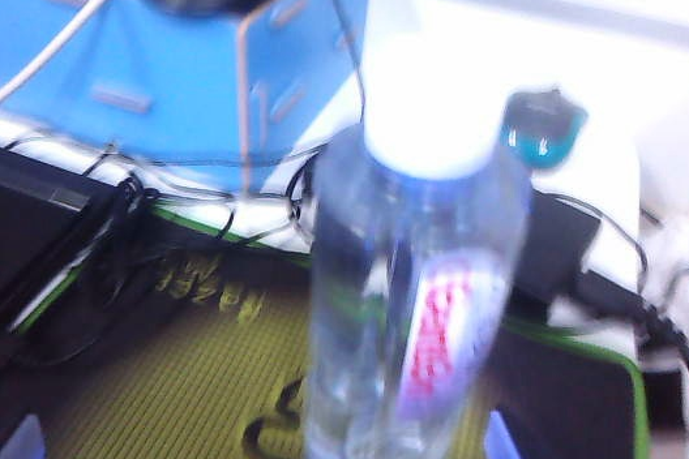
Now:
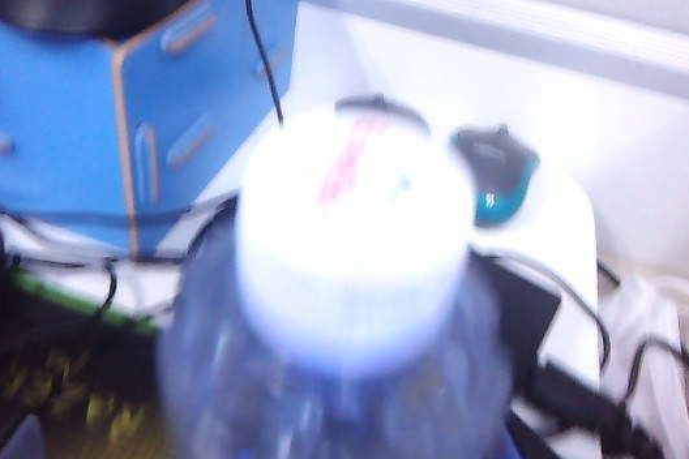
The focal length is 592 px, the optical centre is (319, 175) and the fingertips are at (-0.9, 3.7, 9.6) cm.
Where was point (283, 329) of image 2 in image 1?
[395, 161]
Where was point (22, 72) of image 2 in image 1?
[162, 46]
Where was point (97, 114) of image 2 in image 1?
[221, 75]
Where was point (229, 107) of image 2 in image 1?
[315, 73]
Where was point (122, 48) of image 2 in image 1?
[244, 22]
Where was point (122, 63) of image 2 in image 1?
[244, 33]
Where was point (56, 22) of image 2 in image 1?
[193, 5]
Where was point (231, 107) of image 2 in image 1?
[317, 73]
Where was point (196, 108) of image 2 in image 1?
[292, 73]
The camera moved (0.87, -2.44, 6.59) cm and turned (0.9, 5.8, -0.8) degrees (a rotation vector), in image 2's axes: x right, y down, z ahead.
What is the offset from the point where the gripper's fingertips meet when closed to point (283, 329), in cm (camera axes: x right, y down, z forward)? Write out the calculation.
Match in image 1: (395, 161)
Lens distortion: small
Without the rotation = (395, 161) rotated by (-0.9, -5.8, 0.8) degrees = (335, 171)
Disparity in y = 171 - 329 = -158 px
Pixels from centre = 171 - 175 = -4 px
Depth = (focal length * move down - pixels from centre * move ahead) / disparity = (592 * (-2.44) - (-4) * 6.59) / (-158) = (-1444.48 - (-26.36)) / (-158) = -1418.12 / (-158) = 9.0 cm
Right of the camera = (x - centre x) * depth / focal length = (283 - 319) * 9.0 / 592 = -0.5 cm
Down from the camera = (y - centre y) * depth / focal length = (329 - 175) * 9.0 / 592 = 2.3 cm
From the fingertips = (right, down, depth) - fingertips = (-0.5, 2.3, 9.0) - (-0.9, 3.7, 9.6) = (0.4, -1.4, -0.6) cm
If I closed now, would that point be between the fingertips? maybe
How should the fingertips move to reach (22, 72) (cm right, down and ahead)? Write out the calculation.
Match in image 1: (162, 46)
Lens distortion: small
Without the rotation = (162, 46) rotated by (-0.9, -5.8, 0.8) degrees = (98, 49)
Disparity in x = 98 - 22 = 76 px
Pixels from centre = 98 - 319 = -221 px
Depth = (focal length * move right - pixels from centre * move ahead) / disparity = (592 * 0.87 - (-221) * 6.59) / 76 = (515.04 - (-1456.39)) / 76 = 1971.43 / 76 = 25.9 cm
Right of the camera = (x - centre x) * depth / focal length = (22 - 319) * 25.9 / 592 = -13.0 cm
Down from the camera = (y - centre y) * depth / focal length = (72 - 175) * 25.9 / 592 = -4.5 cm
From the fingertips = (right, down, depth) - fingertips = (-13.0, -4.5, 25.9) - (-0.9, 3.7, 9.6) = (-12.1, -8.2, 16.3) cm
If I closed now, would that point be between the fingertips? no
